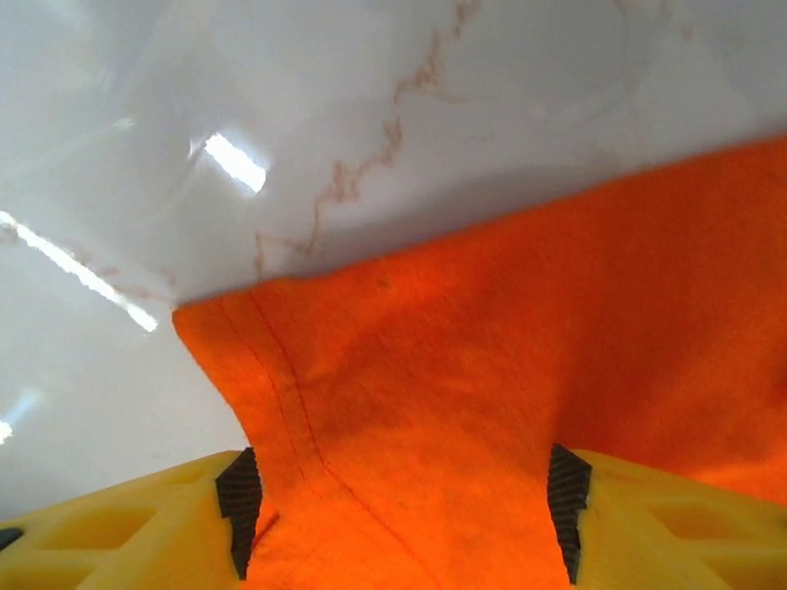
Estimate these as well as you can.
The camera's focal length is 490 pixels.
(1) The gripper should point straight at the orange cloth at [402, 387]. How far must it move in each in-plane direction?
Solution: Right by 0.0 centimetres / up by 0.9 centimetres
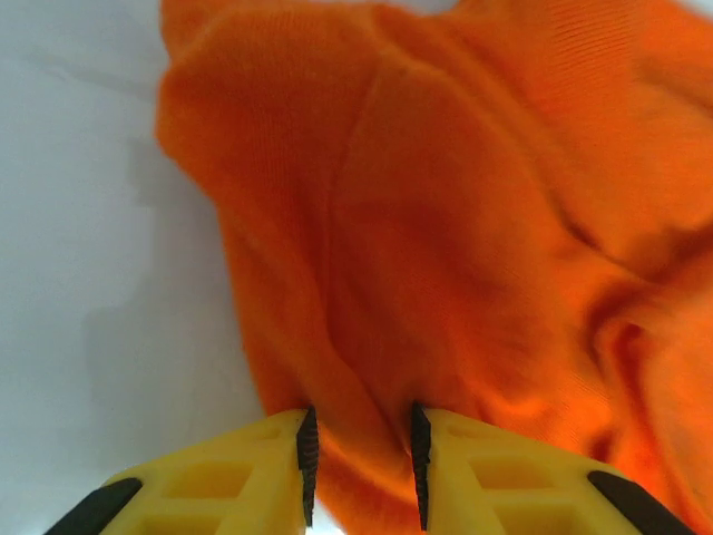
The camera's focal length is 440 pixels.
(2) The gripper should point straight at the orange cloth at [461, 195]. How far must it move in each in-plane direction?
Solution: Right by 1.9 centimetres / up by 4.7 centimetres
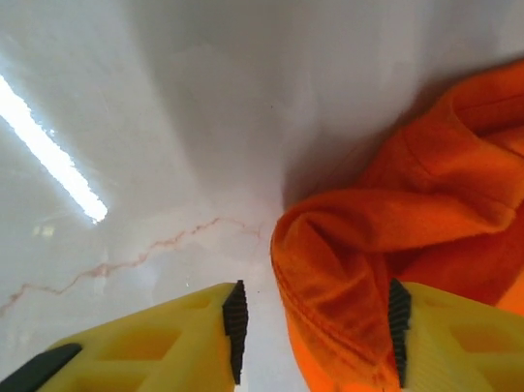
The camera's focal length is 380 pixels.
(3) The gripper should point straight at the orange cloth at [487, 202]. How far must it move in each in-plane direction?
Solution: Right by 5.5 centimetres / up by 0.7 centimetres
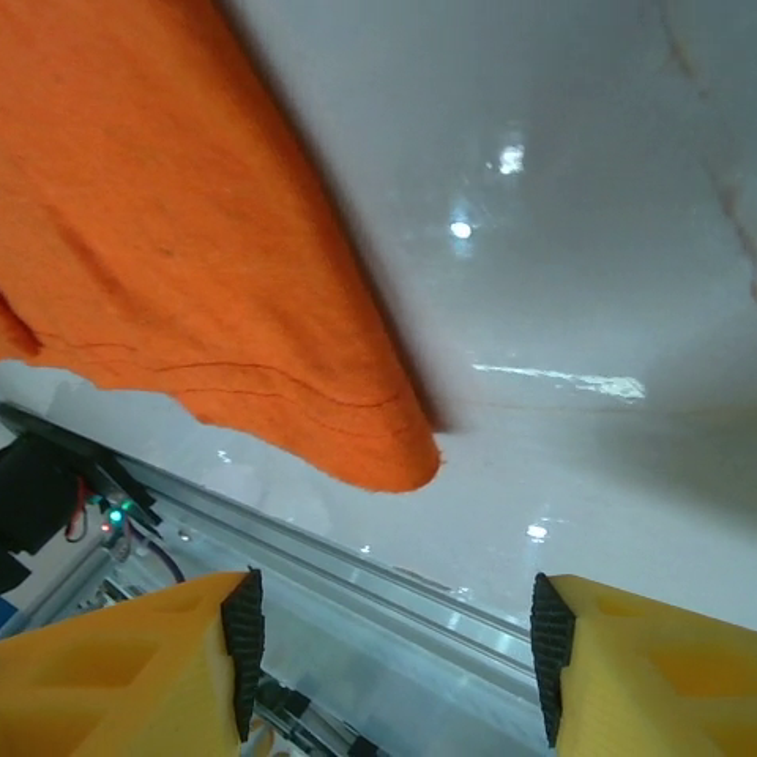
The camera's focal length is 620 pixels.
(4) The gripper should point straight at the orange cloth at [111, 212]. How far must it move in each in-plane direction?
Solution: Left by 6.1 centimetres / up by 4.5 centimetres
